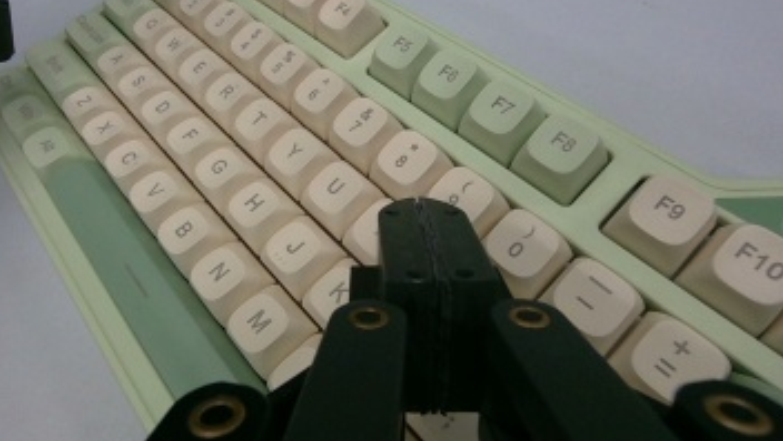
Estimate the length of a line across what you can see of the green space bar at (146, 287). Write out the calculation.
Actual size ≈ 1.7 cm
Edge pixels: (118, 308), (172, 268)
Apparent size = √((172 − 118)² + (308 − 268)²) = 67 px
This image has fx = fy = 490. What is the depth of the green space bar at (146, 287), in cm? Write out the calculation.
Depth = focal length × actual size / apparent size = 490 × 1.7 / 67 = 12.4 cm
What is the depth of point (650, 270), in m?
0.108
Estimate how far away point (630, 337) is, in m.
0.101
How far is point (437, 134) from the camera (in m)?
0.137
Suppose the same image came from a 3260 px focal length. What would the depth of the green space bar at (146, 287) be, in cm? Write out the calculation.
Depth = focal length × actual size / apparent size = 3260 × 1.7 / 67 = 82.7 cm
